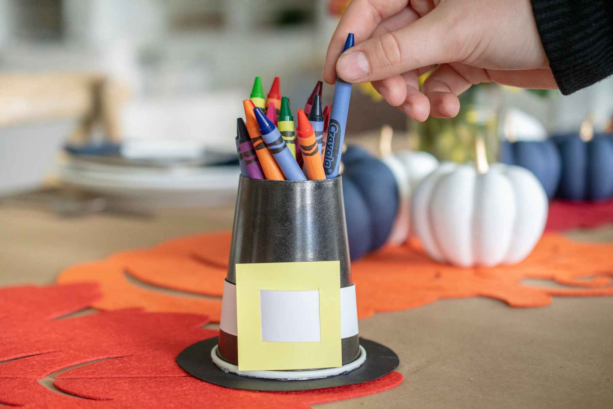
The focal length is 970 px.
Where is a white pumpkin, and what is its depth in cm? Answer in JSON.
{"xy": [479, 214], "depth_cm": 67.0}
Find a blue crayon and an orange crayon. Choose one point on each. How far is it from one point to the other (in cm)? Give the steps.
Blue crayon: at (337, 122), depth ~ 46.8 cm
Orange crayon: at (260, 145), depth ~ 45.9 cm
Gap in the image plane ~ 3.8 cm
Depth gap = 46.8 - 45.9 = 0.9 cm
Distance = sqrt(gap in the image plane**2 + depth gap**2) = sqrt(3.8**2 + 0.9**2) = 3.9 cm
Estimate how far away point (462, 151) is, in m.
0.84
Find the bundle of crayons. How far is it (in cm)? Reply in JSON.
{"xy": [290, 140], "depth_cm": 46.4}
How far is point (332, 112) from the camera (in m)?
0.47
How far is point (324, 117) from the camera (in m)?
0.48
